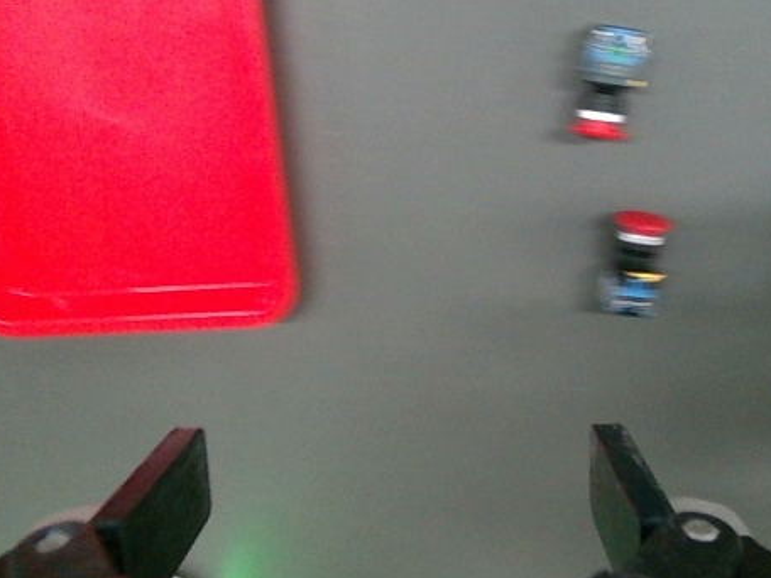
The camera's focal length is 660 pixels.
(1) Give me the fingertip distance to the red tray located at 83,58. (in inches)
Solution: approximately 17.4 inches
